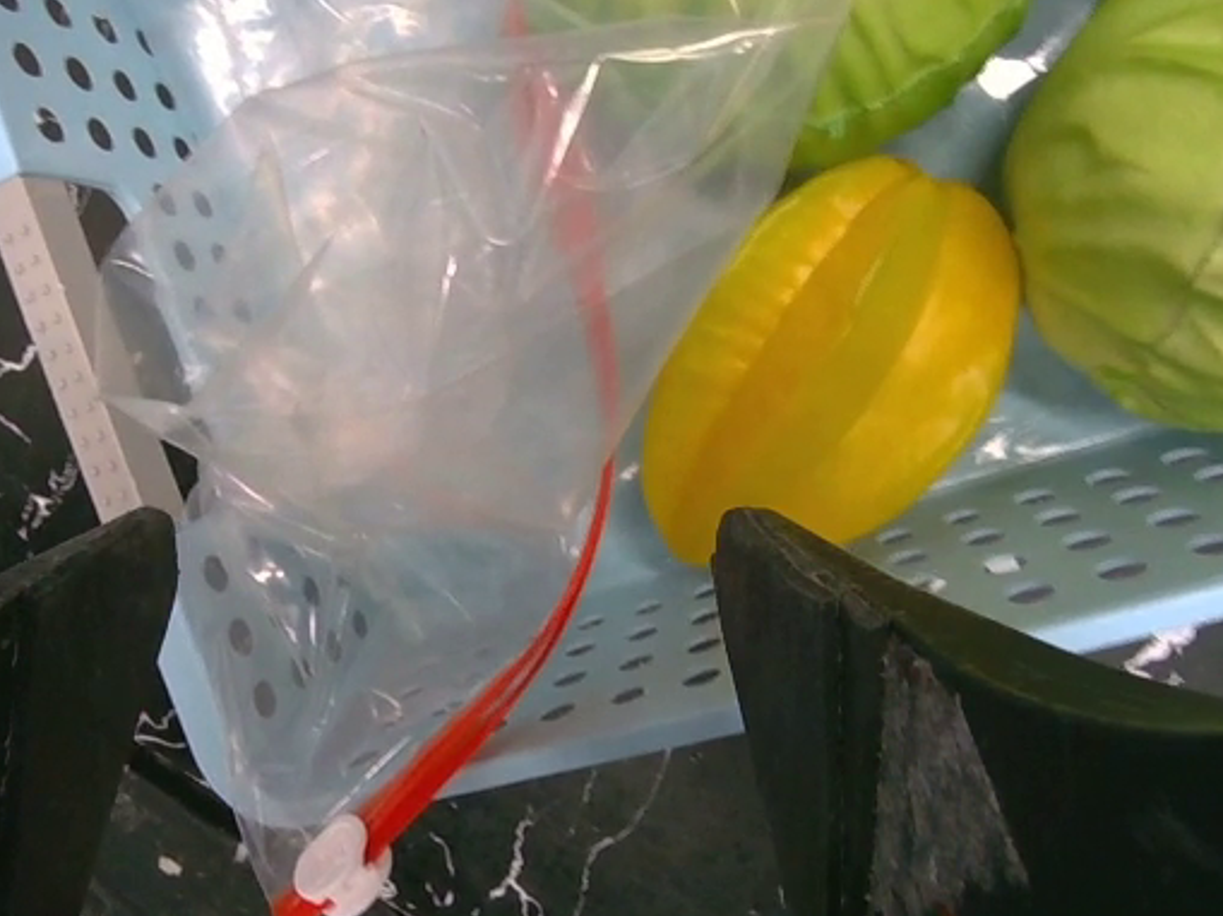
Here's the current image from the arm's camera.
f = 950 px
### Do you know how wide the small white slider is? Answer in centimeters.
It's about 1.5 centimetres across.

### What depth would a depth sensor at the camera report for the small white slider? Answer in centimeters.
It's 16.3 centimetres away.

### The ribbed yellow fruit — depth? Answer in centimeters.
18.7 centimetres or so.

